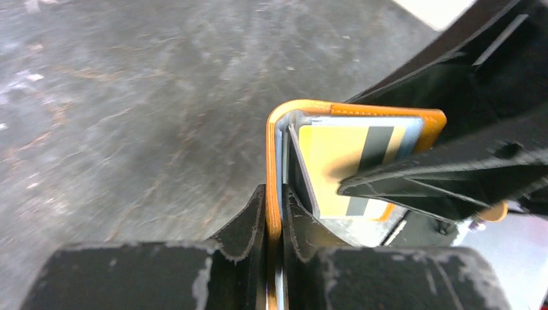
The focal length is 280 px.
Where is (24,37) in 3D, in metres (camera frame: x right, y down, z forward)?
(-0.133, -0.062, 0.145)

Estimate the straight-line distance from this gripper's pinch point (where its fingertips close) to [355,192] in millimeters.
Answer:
49

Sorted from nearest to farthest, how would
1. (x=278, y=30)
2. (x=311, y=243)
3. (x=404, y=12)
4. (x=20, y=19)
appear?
1. (x=311, y=243)
2. (x=20, y=19)
3. (x=278, y=30)
4. (x=404, y=12)

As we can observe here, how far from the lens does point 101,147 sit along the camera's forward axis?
0.552 ft

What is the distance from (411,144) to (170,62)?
157 mm

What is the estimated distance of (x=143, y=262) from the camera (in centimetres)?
3.2

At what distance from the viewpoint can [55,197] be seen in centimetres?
15.9

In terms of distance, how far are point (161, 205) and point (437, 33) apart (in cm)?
36.1

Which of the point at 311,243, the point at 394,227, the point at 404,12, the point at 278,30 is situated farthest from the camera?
the point at 394,227

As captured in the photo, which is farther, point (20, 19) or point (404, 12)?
point (404, 12)

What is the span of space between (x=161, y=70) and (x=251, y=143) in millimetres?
82

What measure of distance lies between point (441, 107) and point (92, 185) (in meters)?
0.216

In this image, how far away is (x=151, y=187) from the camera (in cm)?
18.6

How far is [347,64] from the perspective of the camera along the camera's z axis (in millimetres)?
266

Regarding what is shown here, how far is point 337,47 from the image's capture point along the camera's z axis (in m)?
0.257

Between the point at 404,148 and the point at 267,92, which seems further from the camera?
the point at 267,92

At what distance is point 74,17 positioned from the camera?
155 mm

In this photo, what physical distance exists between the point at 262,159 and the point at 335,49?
12.4 cm

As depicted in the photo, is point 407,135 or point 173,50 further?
point 173,50

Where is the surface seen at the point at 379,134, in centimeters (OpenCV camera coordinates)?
(5.2, -1.1, 14.4)

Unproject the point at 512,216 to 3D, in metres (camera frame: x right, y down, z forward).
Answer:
(0.450, 0.117, 0.532)

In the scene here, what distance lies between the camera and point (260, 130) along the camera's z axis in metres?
0.225

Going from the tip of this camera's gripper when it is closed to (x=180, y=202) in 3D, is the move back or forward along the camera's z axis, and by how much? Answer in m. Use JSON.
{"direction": "forward", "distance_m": 0.047}

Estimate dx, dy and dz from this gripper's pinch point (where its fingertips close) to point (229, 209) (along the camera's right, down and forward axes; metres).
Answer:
(-0.037, 0.023, 0.068)

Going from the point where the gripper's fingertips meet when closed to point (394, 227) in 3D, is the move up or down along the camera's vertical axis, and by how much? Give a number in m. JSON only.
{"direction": "down", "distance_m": 0.068}

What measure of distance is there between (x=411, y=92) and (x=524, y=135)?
6.2 centimetres

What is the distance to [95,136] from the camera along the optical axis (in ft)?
0.544
